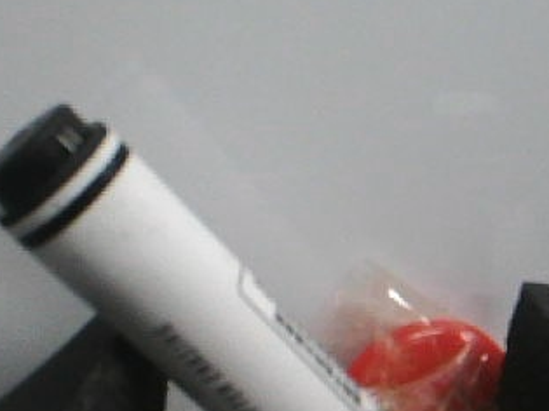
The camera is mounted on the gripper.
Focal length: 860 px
Can you tell how far the spot at (107, 67) is from the camera (mm)? A rough figure will do. Digits only. 123
What's the depth of the spot at (325, 206) in this frame (mm)? A rough figure will do. Digits only. 129
which of the spot at (274, 272) and the spot at (255, 349) does the camera see from farther away spot at (274, 272)
For the log: distance between the spot at (260, 343) and the spot at (325, 206) (mm)? A rough figure will do. Digits only. 41
Length of the straight line joining the spot at (274, 272) and the spot at (107, 67) (mm)? A rough figure will do. Digits only. 39
Let me check the distance from the spot at (74, 260) to the spot at (18, 222). Measure in mm. A rough figure will do. Digits only. 6
So how far away from us is the spot at (260, 343) in this picture (mm)? A rough figure will do. Digits only. 92
